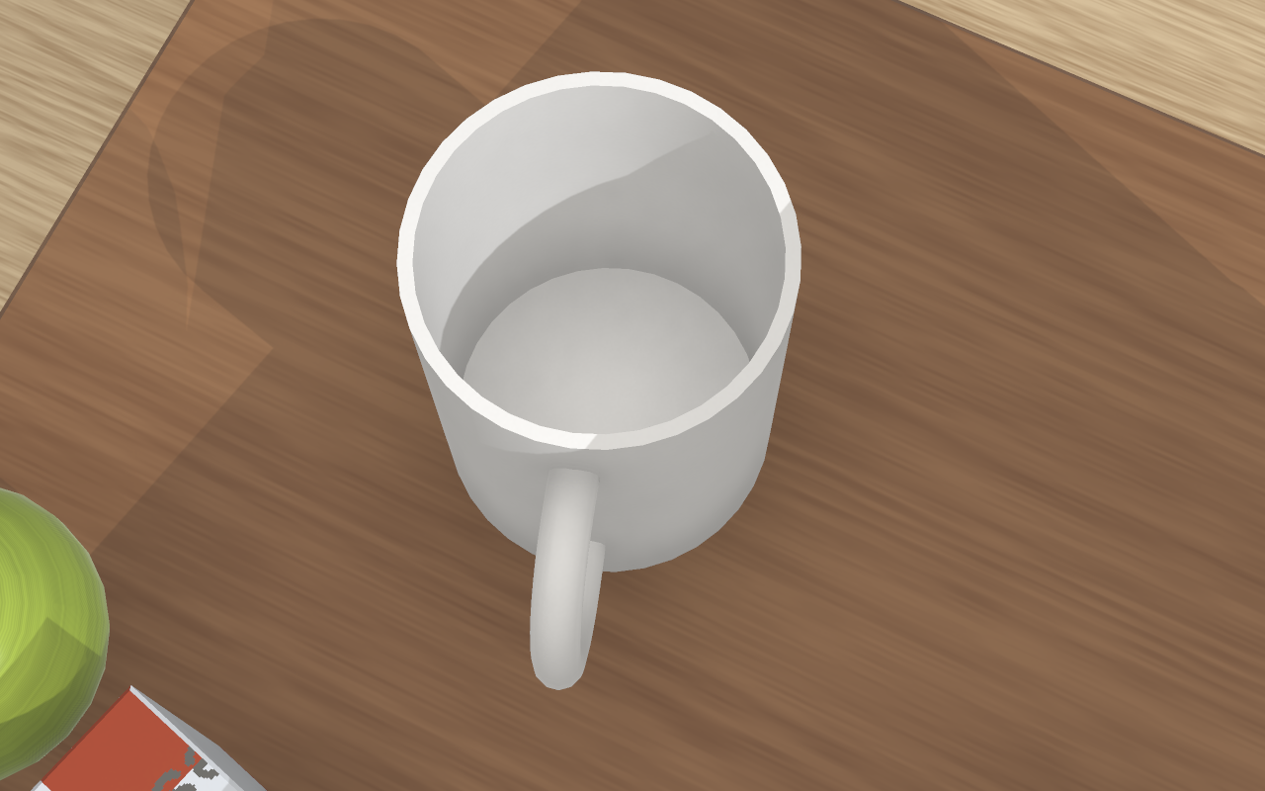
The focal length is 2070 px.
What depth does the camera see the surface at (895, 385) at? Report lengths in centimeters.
49.5 cm

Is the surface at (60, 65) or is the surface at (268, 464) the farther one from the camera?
The surface at (60, 65)

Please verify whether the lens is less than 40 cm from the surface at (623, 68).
No

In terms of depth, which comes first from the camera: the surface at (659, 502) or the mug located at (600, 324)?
The surface at (659, 502)

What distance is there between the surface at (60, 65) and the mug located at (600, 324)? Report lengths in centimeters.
78.8 cm

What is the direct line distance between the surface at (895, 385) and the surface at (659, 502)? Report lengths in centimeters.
9.2 cm

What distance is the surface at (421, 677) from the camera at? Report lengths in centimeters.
47.5 cm

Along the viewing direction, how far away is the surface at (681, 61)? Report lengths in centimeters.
52.1 cm

